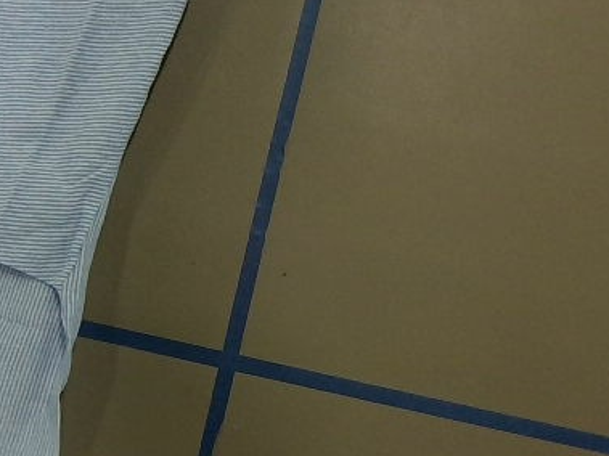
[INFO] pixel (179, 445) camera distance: 42.5 cm
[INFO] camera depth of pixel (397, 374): 43.9 cm
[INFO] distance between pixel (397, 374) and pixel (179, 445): 13.4 cm
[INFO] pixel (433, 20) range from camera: 46.3 cm
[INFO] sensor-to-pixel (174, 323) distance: 43.1 cm
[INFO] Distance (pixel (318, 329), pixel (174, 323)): 8.5 cm
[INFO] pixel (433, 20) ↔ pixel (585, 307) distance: 19.5 cm
